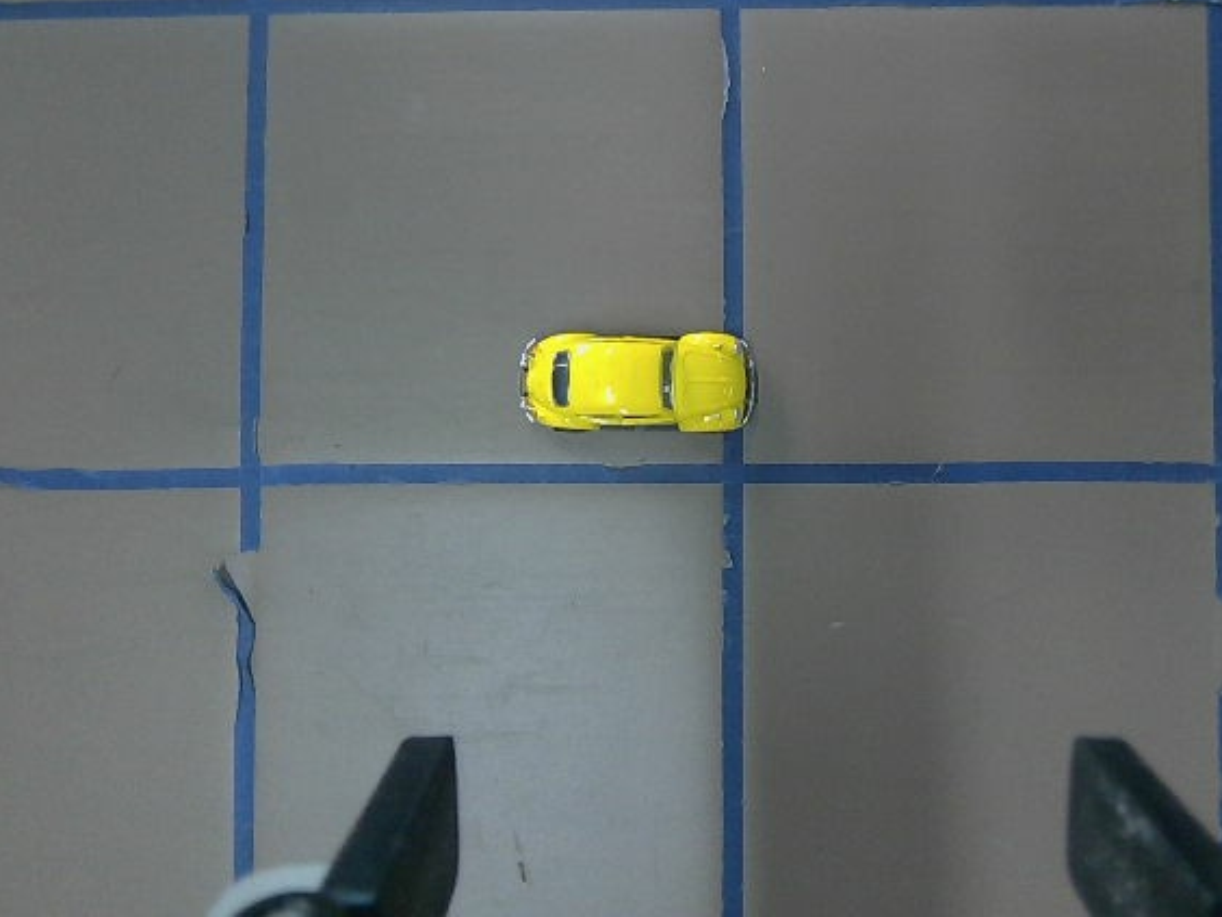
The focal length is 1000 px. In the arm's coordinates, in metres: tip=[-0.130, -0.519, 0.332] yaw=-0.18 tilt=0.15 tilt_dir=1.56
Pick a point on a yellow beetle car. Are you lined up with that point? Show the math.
Yellow beetle car: pixel (694, 384)
Spot straight below the gripper: (721, 548)
Gap right in the picture ≈ -0.012 m
Gap up in the picture ≈ 0.079 m
Picture right, in the arm's axes = (cos(yaw), sin(yaw)) = (cos(-0.18), sin(-0.18)) = (0.984, -0.179)
Picture up, in the arm's axes = (-sin(yaw), cos(yaw)) = (0.179, 0.984)
Move = gap right × picture right + gap up × picture up = -0.012 × (0.984, -0.179) + 0.079 × (0.179, 0.984) = (0.002, 0.080) m
New position = tip + move = (-0.130, -0.519) + (0.002, 0.080) = (-0.128, -0.439) m
Length of the move = √(0.002² + 0.080²) = 0.080 m
Lined up (within 0.02 m)? 0.080 ≥ 0.02, so no
